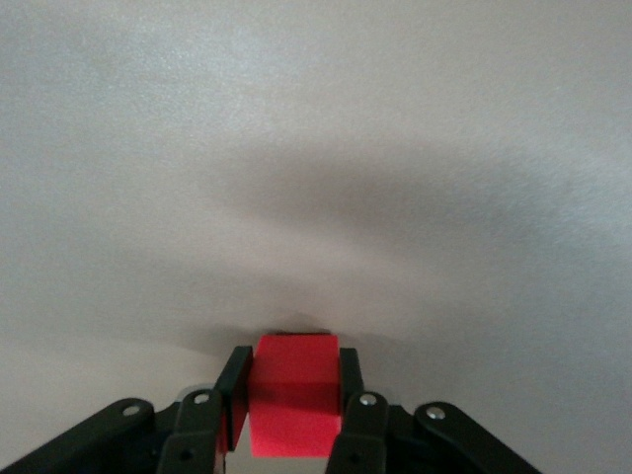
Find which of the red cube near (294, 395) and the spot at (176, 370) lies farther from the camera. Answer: The spot at (176, 370).
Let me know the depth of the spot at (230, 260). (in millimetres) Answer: Approx. 157 millimetres.
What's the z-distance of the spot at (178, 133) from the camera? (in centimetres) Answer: Approx. 14.5 centimetres.
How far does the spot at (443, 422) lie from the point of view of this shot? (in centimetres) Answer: Approx. 10.5 centimetres.
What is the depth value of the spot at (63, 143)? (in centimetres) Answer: Approx. 14.8 centimetres.
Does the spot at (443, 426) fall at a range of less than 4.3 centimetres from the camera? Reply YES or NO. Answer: NO.
